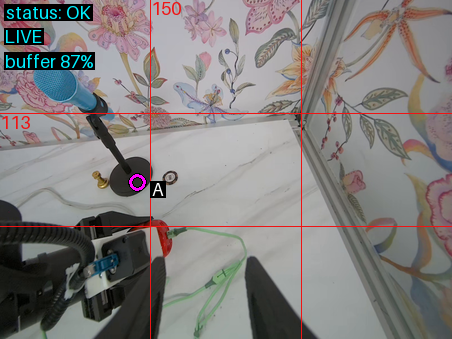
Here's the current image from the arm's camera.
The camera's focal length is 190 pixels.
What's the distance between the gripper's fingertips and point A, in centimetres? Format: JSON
{"value_cm": 42.4}
